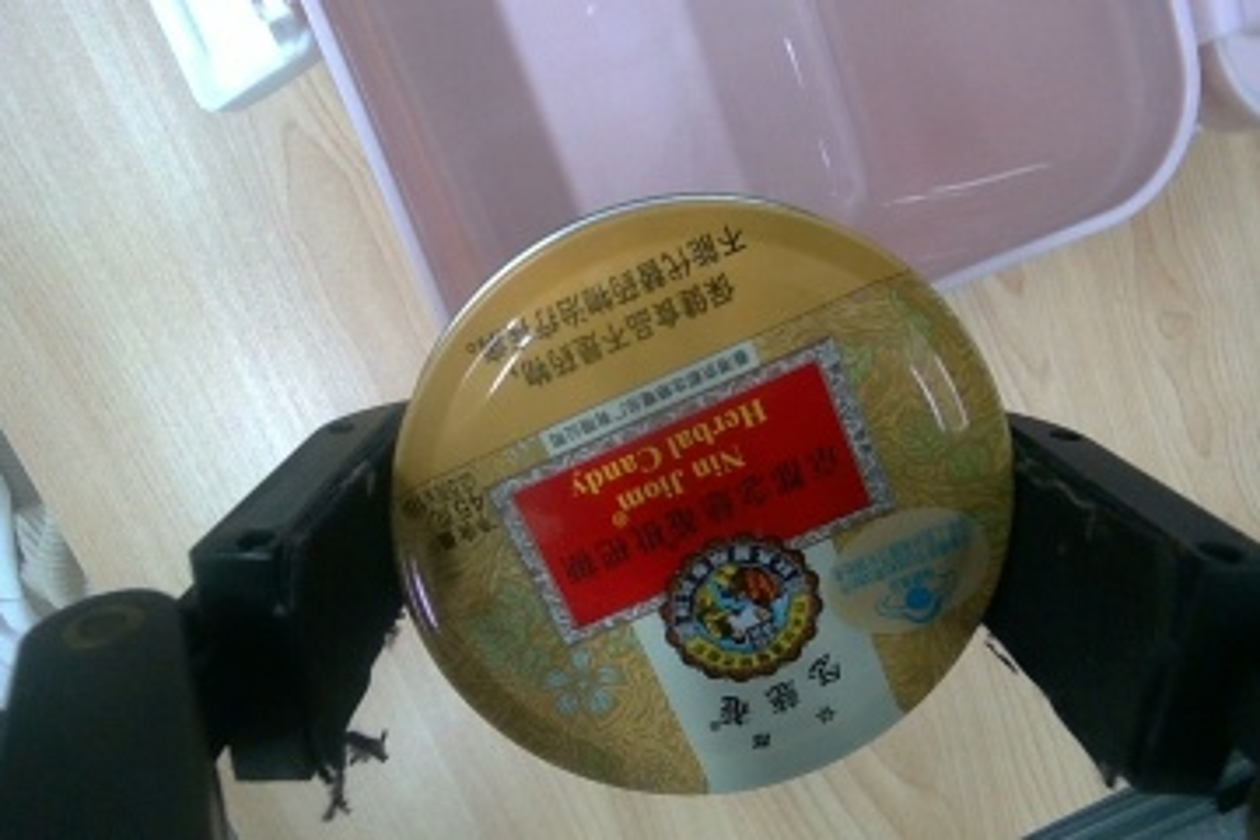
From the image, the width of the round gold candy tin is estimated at 2.7in.
